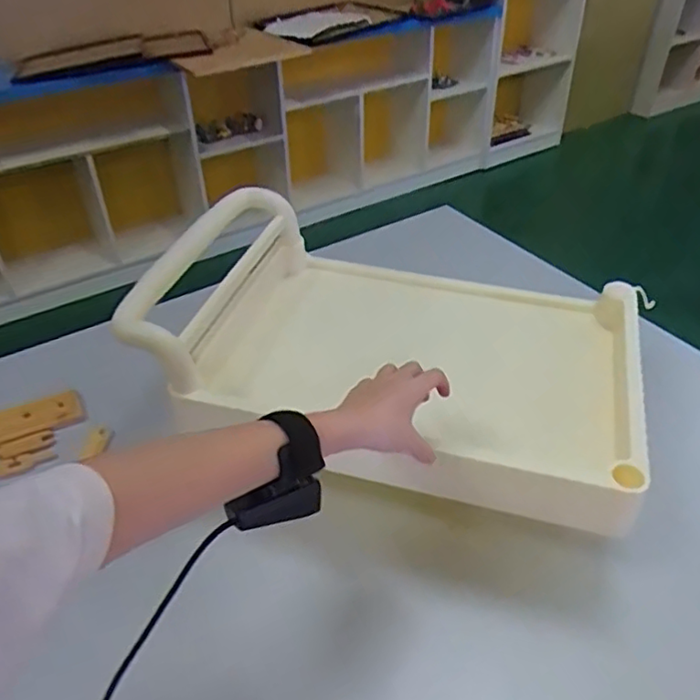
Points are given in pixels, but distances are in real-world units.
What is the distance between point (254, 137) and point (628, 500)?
7.608 feet

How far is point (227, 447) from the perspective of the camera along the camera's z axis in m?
0.416

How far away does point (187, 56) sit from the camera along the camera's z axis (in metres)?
1.998

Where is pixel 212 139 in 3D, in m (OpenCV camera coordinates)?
(-0.546, -0.836, 2.459)

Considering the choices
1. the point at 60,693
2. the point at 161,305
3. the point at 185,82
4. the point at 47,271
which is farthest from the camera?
the point at 47,271

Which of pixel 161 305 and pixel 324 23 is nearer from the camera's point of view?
pixel 161 305

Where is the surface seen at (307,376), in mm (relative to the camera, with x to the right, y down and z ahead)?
(-53, 32, 767)

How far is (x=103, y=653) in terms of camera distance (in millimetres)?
498

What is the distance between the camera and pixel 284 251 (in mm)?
850

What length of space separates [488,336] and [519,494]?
27.9 centimetres

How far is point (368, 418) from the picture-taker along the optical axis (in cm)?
49.2

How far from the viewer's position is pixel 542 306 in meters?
0.810

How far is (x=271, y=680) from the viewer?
542 mm

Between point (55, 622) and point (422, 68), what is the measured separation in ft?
8.913

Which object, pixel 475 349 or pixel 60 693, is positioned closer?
pixel 60 693

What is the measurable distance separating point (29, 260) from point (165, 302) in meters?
1.731

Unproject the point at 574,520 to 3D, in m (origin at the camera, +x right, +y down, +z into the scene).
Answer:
(0.209, 0.159, 0.577)

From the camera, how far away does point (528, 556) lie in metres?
0.681

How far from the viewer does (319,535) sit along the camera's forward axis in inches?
26.60

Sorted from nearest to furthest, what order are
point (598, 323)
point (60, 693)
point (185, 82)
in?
point (60, 693)
point (598, 323)
point (185, 82)

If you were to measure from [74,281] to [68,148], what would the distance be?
0.534m

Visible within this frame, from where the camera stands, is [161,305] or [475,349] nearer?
[475,349]

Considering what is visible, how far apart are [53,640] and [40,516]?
0.239m
